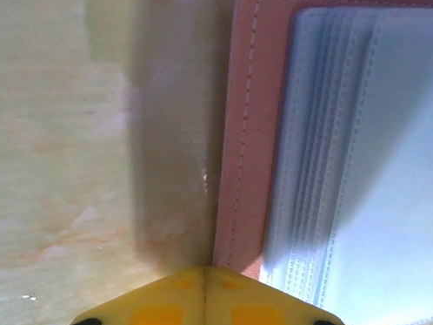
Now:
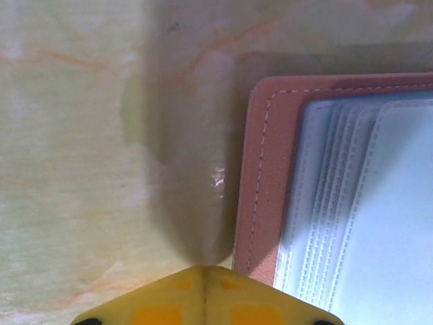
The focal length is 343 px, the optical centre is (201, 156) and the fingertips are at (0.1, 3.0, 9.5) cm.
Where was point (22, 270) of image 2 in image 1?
out of view
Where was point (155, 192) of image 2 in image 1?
[129, 121]
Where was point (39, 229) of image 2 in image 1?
out of view
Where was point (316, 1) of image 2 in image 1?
out of view
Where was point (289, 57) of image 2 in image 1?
out of view
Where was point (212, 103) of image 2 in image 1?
[191, 15]
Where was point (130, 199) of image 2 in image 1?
[100, 129]
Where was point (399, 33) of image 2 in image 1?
out of view
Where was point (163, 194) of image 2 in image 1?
[139, 125]
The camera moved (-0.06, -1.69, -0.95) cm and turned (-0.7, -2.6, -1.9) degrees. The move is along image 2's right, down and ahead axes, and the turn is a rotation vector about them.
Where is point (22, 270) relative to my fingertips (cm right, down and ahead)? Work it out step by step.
Match in image 1: out of view, so can't triangulate
Depth by eye ≈ 7.8 cm
Right of the camera = (x - centre x) * depth / focal length = (22 - 201) * 7.8 / 343 = -4.1 cm
Down from the camera = (y - centre y) * depth / focal length = (270 - 156) * 7.8 / 343 = 2.6 cm
Offset = (right, down, depth) - fingertips = (-4.1, 2.6, 7.8) - (0.1, 3.0, 9.5) = (-4.2, -0.4, -1.7) cm
Is that point where the fingertips would close? maybe
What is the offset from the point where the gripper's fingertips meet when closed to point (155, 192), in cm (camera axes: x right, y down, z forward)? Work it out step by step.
Match in image 1: (129, 121)
Lens distortion: small
With the camera's turn undone = (129, 121) rotated by (0.7, 2.6, 1.9) degrees = (146, 115)
Shift in y = 115 - 192 = -77 px
Pixels from centre = 115 - 156 = -41 px
Depth = (focal length * move down - pixels from centre * move ahead) / shift = (343 * (-1.69) - (-41) * (-0.95)) / (-77) = (-579.67 - 38.95) / (-77) = -618.62 / (-77) = 8.0 cm
Right of the camera = (x - centre x) * depth / focal length = (155 - 201) * 8.0 / 343 = -1.1 cm
Down from the camera = (y - centre y) * depth / focal length = (192 - 156) * 8.0 / 343 = 0.8 cm
Offset = (right, down, depth) - fingertips = (-1.1, 0.8, 8.0) - (0.1, 3.0, 9.5) = (-1.2, -2.2, -1.5) cm
Is that point where the fingertips would close? no
